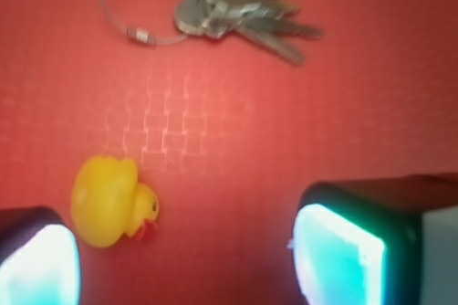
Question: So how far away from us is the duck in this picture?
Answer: The duck sits about 9.8 centimetres away.

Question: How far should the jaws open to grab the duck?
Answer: It measures about 2.9 centimetres.

